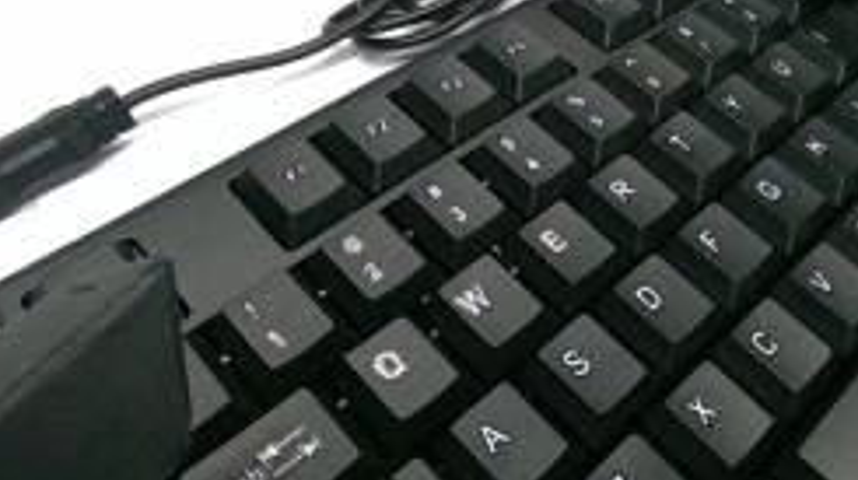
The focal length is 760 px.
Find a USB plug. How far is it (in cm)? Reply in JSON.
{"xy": [5, 166], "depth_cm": 14.7}
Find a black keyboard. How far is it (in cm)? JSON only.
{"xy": [558, 275], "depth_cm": 13.3}
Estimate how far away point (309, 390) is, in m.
0.12
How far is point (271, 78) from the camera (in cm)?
18.2
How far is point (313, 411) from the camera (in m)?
0.11
